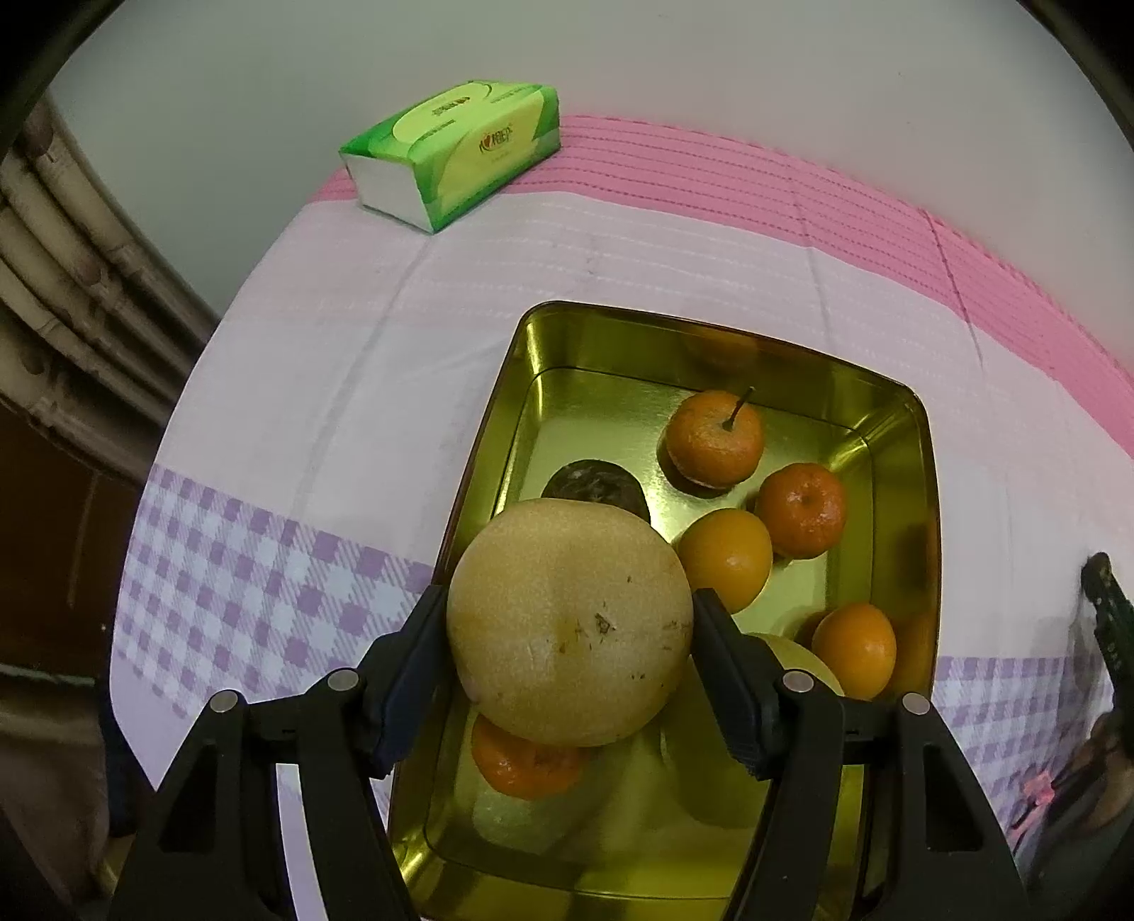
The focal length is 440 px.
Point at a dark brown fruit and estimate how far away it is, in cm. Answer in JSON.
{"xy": [592, 486], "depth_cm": 15.2}
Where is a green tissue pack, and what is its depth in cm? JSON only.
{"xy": [454, 153], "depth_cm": 19.8}
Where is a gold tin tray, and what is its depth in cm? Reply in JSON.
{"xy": [709, 334], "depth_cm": 14.9}
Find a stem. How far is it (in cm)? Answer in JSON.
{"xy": [731, 419], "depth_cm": 15.1}
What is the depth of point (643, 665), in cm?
9.0
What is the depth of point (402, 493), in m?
0.178
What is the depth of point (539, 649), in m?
0.089
